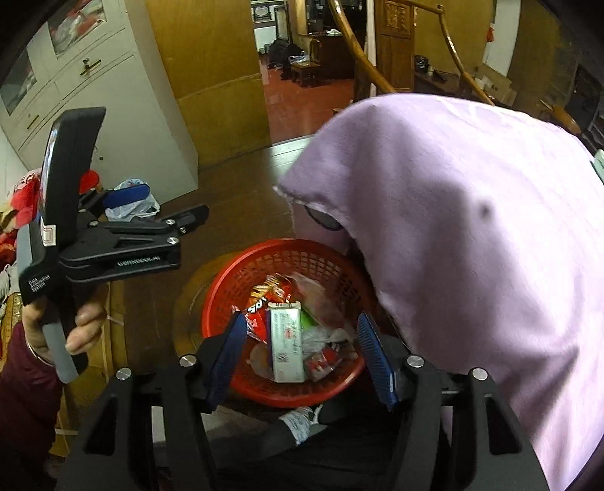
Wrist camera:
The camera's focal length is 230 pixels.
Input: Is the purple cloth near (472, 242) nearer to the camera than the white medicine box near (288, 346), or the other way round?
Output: the purple cloth
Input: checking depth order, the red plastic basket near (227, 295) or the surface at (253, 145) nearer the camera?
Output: the red plastic basket near (227, 295)
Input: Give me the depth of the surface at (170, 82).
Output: 75.2 centimetres
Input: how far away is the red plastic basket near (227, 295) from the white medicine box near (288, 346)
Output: 9.1 centimetres
